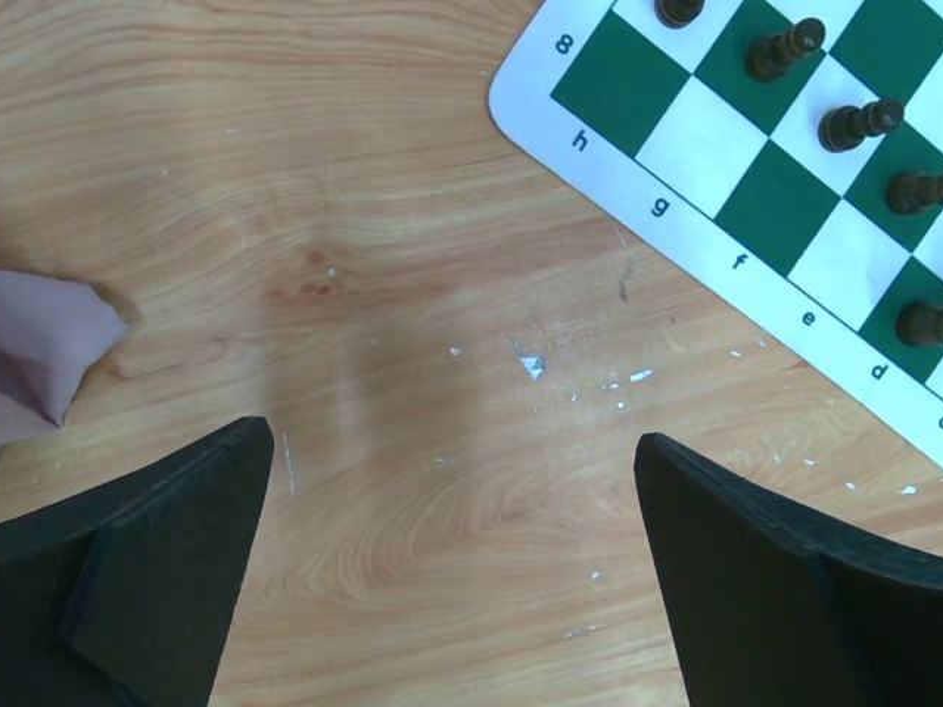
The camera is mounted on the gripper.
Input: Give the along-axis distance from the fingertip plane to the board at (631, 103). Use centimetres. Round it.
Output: 13
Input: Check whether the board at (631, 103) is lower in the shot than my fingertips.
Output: No.
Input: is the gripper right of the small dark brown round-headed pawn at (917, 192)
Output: No.
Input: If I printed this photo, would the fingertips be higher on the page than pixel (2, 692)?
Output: Yes.
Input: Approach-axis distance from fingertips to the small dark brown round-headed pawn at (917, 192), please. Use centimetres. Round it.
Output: 12
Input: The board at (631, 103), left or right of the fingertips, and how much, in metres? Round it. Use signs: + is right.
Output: 0.06
